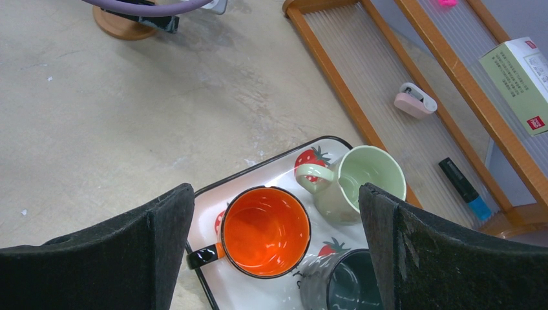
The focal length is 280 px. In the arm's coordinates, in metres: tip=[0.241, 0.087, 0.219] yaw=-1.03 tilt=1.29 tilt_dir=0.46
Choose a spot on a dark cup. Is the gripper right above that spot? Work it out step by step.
Dark cup: pixel (339, 287)
Spot straight below the gripper: (233, 234)
Gap right in the picture ≈ 0.137 m
Gap up in the picture ≈ -0.060 m
Picture right, in the arm's axes = (cos(yaw), sin(yaw)) = (cos(-1.03), sin(-1.03)) = (0.515, -0.857)
Picture up, in the arm's axes = (-sin(yaw), cos(yaw)) = (0.857, 0.515)
Move = gap right · picture right + gap up · picture up = 0.137 · (0.515, -0.857) + (-0.060) · (0.857, 0.515) = (0.019, -0.148) m
Goal = tip + move = (0.241, 0.087) + (0.019, -0.148) = (0.260, -0.061) m
Distance to move = √(0.019² + (-0.148)²) = 0.149 m
Lined up (within 0.02 m)? 0.149 ≥ 0.02, so no
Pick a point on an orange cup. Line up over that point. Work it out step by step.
Orange cup: pixel (263, 243)
Spot straight below the gripper: (233, 234)
Gap right in the picture ≈ 0.037 m
Gap up in the picture ≈ -0.010 m
Picture right, in the arm's axes = (cos(yaw), sin(yaw)) = (cos(-1.03), sin(-1.03)) = (0.515, -0.857)
Picture up, in the arm's axes = (-sin(yaw), cos(yaw)) = (0.857, 0.515)
Move = gap right · picture right + gap up · picture up = 0.037 · (0.515, -0.857) + (-0.010) · (0.857, 0.515) = (0.010, -0.037) m
Goal = tip + move = (0.241, 0.087) + (0.010, -0.037) = (0.251, 0.050) m
Distance to move = √(0.010² + (-0.037)²) = 0.038 m
Lined up before moving (within 0.02 m)? 0.038 ≥ 0.02, so no
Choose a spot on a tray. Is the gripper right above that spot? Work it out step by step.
Tray: pixel (238, 292)
Spot straight below the gripper: (233, 234)
Gap right in the picture ≈ 0.011 m
Gap up in the picture ≈ -0.064 m
Picture right, in the arm's axes = (cos(yaw), sin(yaw)) = (cos(-1.03), sin(-1.03)) = (0.515, -0.857)
Picture up, in the arm's axes = (-sin(yaw), cos(yaw)) = (0.857, 0.515)
Move = gap right · picture right + gap up · picture up = 0.011 · (0.515, -0.857) + (-0.064) · (0.857, 0.515) = (-0.049, -0.042) m
Goal = tip + move = (0.241, 0.087) + (-0.049, -0.042) = (0.192, 0.045) m
Distance to move = √((-0.049)² + (-0.042)²) = 0.065 m
Lined up (within 0.02 m)? 0.065 ≥ 0.02, so no
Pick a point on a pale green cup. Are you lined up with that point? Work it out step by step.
Pale green cup: pixel (366, 165)
Spot straight below the gripper: (233, 234)
Gap right in the picture ≈ 0.158 m
Gap up in the picture ≈ 0.085 m
Picture right, in the arm's axes = (cos(yaw), sin(yaw)) = (cos(-1.03), sin(-1.03)) = (0.515, -0.857)
Picture up, in the arm's axes = (-sin(yaw), cos(yaw)) = (0.857, 0.515)
Move = gap right · picture right + gap up · picture up = 0.158 · (0.515, -0.857) + 0.085 · (0.857, 0.515) = (0.154, -0.092) m
Goal = tip + move = (0.241, 0.087) + (0.154, -0.092) = (0.395, -0.005) m
Distance to move = √(0.154² + (-0.092)²) = 0.179 m
Lined up (within 0.02 m)? 0.179 ≥ 0.02, so no
